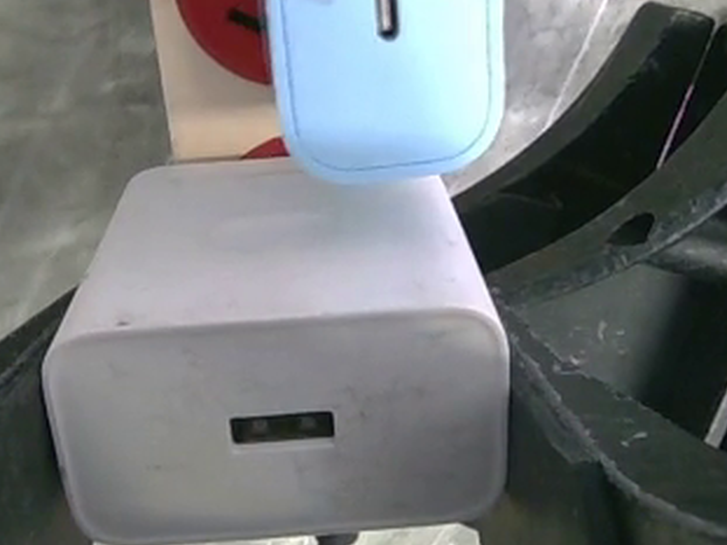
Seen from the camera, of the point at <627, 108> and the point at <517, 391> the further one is the point at <627, 108>.
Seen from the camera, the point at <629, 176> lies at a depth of 200 millimetres.
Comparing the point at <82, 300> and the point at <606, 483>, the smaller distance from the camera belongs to the point at <606, 483>.
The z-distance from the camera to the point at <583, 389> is 104 millimetres.
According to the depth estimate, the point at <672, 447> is 88 millimetres from the camera.
